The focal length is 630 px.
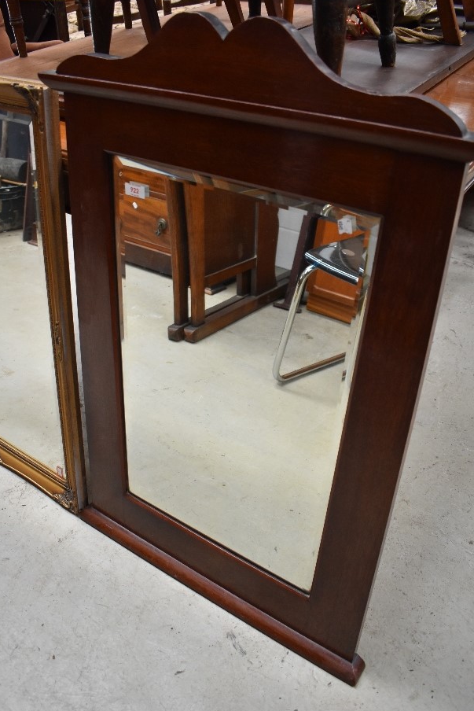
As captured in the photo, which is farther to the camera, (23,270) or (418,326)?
(23,270)

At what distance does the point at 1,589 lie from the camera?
3.94 feet

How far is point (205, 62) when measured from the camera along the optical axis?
31.3 inches

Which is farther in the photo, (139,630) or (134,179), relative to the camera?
(139,630)

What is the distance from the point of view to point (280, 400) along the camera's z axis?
3.50ft

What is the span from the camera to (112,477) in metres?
1.27

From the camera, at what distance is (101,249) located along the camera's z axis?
103 centimetres

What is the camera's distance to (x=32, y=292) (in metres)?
1.22

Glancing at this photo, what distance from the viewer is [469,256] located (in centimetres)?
277

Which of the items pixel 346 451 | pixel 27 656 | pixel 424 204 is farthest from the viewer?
pixel 27 656

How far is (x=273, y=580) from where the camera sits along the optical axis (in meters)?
1.11

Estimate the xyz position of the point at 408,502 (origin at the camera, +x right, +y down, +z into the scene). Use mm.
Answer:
(401, 343, 1484)

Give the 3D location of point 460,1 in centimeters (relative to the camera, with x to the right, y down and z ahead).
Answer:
(112, -177, 315)

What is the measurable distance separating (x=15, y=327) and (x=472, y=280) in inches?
73.6

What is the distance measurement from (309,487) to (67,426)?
52 centimetres

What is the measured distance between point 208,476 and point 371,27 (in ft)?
4.50

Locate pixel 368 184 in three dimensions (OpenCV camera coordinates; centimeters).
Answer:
(15, -20, 74)

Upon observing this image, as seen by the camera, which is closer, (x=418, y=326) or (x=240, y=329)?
(x=418, y=326)

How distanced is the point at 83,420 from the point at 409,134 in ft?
3.79

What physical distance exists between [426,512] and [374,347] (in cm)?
78

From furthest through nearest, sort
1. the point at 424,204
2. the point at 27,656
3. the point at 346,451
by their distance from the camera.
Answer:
1. the point at 27,656
2. the point at 346,451
3. the point at 424,204

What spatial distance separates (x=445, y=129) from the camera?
653mm

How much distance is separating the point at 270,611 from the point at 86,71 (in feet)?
3.11
